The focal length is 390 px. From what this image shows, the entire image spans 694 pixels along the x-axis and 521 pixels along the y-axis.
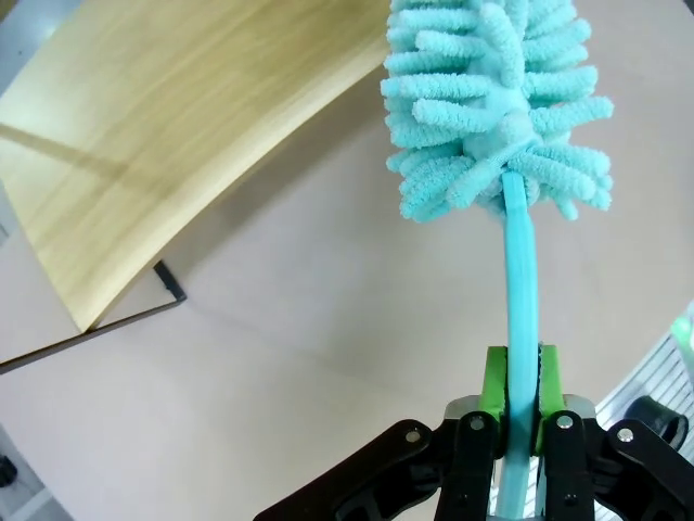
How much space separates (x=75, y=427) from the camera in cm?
27.0

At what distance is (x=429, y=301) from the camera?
1.184 feet

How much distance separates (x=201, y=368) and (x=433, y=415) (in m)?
0.223

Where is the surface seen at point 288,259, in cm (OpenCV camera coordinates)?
(-5.5, -1.7, 32.3)

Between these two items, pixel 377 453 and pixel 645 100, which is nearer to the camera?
pixel 377 453

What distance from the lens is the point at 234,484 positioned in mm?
313

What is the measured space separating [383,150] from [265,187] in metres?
0.112

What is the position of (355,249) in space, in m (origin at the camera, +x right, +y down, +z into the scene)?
(0.000, -0.028, 0.339)

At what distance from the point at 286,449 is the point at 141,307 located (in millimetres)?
176

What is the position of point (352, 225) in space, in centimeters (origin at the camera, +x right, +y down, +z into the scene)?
(-0.2, -4.8, 33.8)

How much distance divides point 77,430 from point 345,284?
28.1 centimetres

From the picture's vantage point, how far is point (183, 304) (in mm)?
299

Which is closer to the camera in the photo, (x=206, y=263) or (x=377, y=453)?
(x=377, y=453)

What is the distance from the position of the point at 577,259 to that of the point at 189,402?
358 millimetres

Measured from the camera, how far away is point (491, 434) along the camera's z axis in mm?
95

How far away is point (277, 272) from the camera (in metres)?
0.321

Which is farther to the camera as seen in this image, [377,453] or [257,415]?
[257,415]

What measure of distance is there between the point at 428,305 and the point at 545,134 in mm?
254

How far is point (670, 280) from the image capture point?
1.095 feet

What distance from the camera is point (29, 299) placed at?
0.254m

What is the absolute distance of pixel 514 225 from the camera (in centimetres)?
11.8
